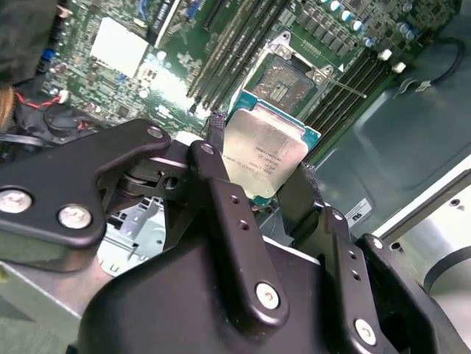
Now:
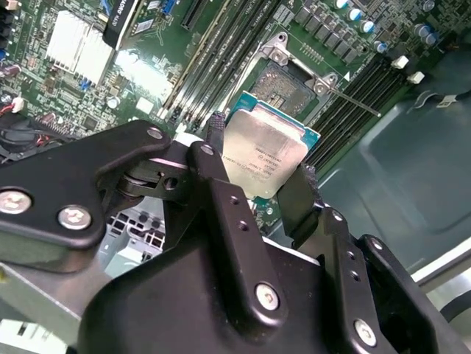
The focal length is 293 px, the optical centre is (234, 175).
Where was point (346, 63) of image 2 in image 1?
[340, 56]
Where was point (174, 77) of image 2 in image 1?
[195, 70]
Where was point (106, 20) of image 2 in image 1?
[141, 24]
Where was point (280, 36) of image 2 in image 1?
[284, 35]
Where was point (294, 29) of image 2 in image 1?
[295, 28]
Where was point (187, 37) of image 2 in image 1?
[207, 37]
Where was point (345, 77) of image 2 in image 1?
[339, 68]
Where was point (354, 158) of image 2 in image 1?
[349, 138]
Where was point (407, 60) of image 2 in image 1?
[390, 53]
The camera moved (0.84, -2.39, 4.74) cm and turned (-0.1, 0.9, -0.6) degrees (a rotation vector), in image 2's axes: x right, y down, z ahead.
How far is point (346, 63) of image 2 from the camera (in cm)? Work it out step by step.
Match in image 1: (340, 56)
Lens distortion: small
Corrected for the turn = (340, 56) rotated by (0.1, -0.9, 0.6) degrees = (336, 57)
Parallax in x = 336 - 346 = -10 px
Pixels from centre = 336 - 234 = 102 px
Depth = (focal length · move right - pixels from centre · move ahead) / parallax = (293 · 0.84 - 102 · 4.74) / (-10) = (246.12 - 483.48) / (-10) = -237.36 / (-10) = 23.7 cm
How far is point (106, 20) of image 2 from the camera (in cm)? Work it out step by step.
Match in image 1: (141, 24)
Lens distortion: small
Corrected for the turn = (141, 24) rotated by (0.1, -0.9, 0.6) degrees = (137, 22)
Parallax in x = 137 - 106 = 31 px
Pixels from centre = 137 - 234 = -97 px
Depth = (focal length · move right - pixels from centre · move ahead) / parallax = (293 · 0.84 - (-97) · 4.74) / 31 = (246.12 - (-459.78)) / 31 = 705.9 / 31 = 22.8 cm
